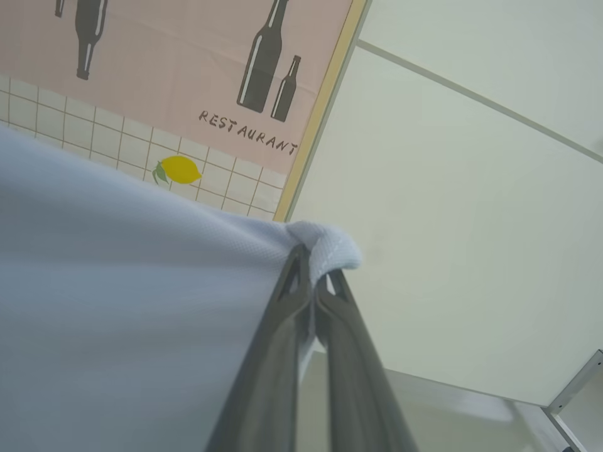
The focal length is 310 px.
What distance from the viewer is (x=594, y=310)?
92.8 centimetres

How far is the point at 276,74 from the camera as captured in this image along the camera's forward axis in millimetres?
506

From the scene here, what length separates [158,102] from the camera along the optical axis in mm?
517

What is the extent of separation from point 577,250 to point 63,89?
124.7 cm

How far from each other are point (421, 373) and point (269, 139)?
903mm

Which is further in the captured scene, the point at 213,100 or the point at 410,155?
the point at 410,155

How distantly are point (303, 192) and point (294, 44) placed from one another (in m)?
0.332

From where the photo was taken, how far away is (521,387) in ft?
3.436

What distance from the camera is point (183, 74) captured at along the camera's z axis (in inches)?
19.75

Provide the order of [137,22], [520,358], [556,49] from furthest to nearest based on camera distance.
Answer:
[520,358] > [556,49] > [137,22]

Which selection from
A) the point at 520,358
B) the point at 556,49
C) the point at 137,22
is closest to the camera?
the point at 137,22

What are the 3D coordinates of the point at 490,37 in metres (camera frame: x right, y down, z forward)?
(0.396, -0.396, 0.636)

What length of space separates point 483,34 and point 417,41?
0.466 ft

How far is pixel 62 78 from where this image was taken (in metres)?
0.498

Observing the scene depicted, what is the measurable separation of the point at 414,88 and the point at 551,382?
3.648ft

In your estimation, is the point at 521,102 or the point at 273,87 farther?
the point at 521,102

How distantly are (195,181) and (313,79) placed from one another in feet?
0.906

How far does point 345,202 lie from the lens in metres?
0.763

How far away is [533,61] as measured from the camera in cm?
65.6

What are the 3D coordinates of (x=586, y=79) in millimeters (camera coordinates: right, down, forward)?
(646, -332, 674)

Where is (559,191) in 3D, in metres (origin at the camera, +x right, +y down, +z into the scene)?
(0.656, -0.087, 0.775)

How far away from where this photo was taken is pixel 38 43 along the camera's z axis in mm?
475
